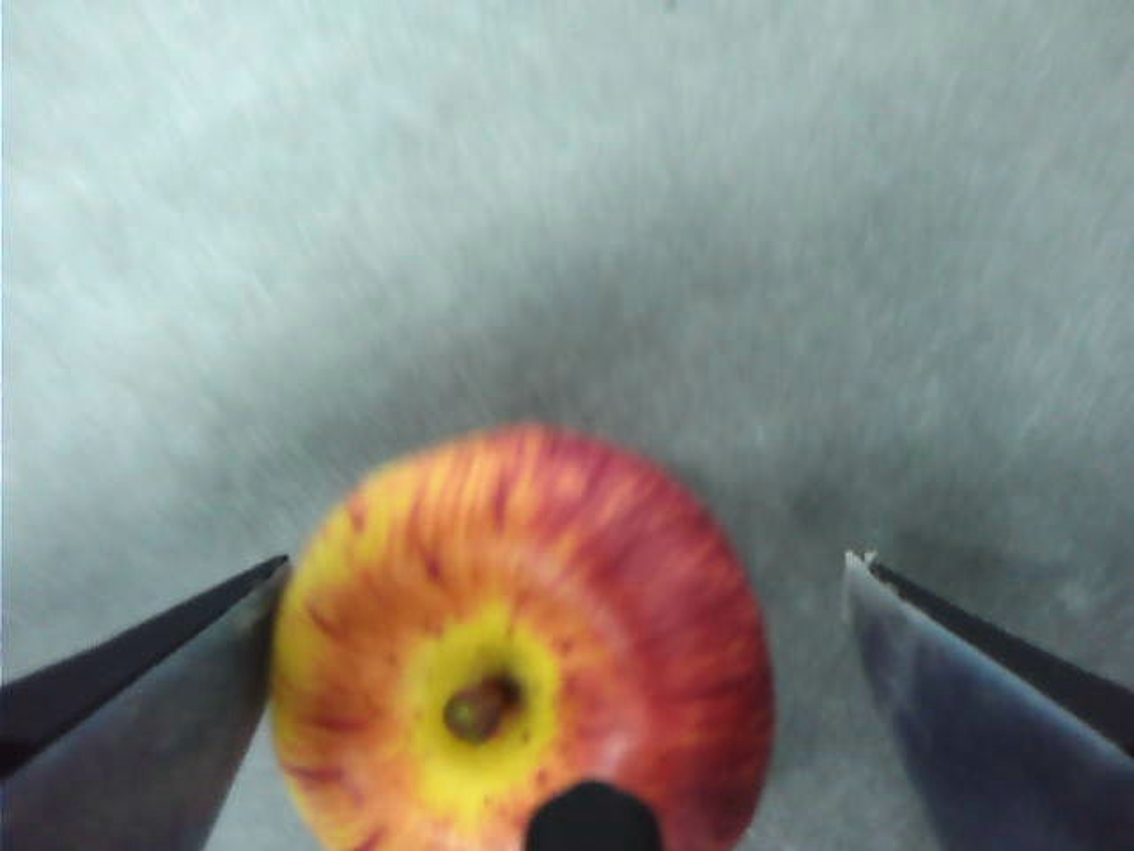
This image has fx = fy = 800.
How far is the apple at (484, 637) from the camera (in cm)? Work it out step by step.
Actual size ≈ 6.6 cm
Edge pixels: (275, 637), (764, 637)
Size in pixels = 764 - 275 = 489 px
Distance = focal length · actual size / size in pixels = 800 · 6.6 / 489 = 10.8 cm
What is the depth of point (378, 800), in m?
0.098
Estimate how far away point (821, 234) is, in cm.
17.6
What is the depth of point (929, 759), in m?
0.109
